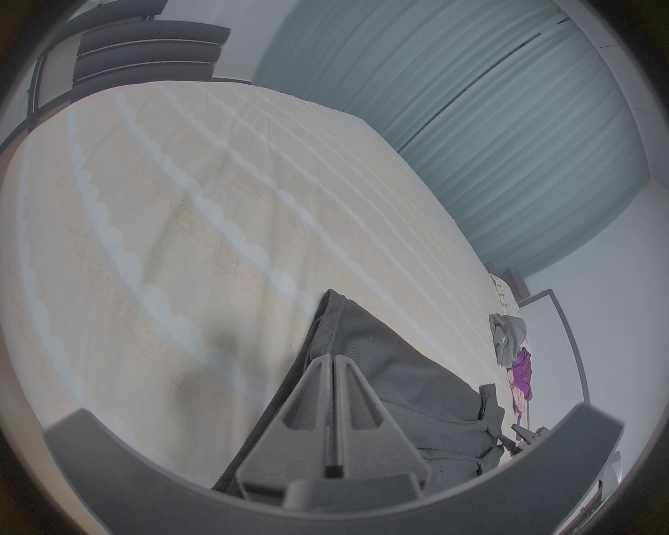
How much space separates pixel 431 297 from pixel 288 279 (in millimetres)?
257

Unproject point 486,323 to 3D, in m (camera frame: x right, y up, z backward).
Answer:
(0.528, -0.194, -0.494)

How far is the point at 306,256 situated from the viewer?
171 millimetres

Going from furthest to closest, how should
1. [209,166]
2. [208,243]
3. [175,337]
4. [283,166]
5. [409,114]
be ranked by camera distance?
[409,114] → [283,166] → [209,166] → [208,243] → [175,337]

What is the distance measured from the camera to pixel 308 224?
192 millimetres

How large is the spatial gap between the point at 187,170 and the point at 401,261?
0.994ft

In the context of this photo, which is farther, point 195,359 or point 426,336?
point 426,336

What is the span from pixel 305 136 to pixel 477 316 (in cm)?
65.1

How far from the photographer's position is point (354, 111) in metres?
1.129

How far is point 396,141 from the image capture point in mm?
1161

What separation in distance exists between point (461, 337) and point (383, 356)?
10.48 inches

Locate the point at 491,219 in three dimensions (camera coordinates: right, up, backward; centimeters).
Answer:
(133.2, 41.0, -119.8)

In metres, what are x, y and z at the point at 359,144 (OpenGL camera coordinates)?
(0.084, 0.401, -0.514)

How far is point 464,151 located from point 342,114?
0.994m

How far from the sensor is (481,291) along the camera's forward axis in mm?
637

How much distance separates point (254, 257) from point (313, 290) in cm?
5.6

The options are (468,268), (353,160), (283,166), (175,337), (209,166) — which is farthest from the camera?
(468,268)

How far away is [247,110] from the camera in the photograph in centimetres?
23.7

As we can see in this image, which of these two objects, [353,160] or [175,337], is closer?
[175,337]

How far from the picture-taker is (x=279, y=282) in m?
0.142

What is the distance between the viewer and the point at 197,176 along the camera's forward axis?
0.435 ft

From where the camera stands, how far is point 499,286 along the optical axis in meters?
1.071

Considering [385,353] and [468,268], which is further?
[468,268]
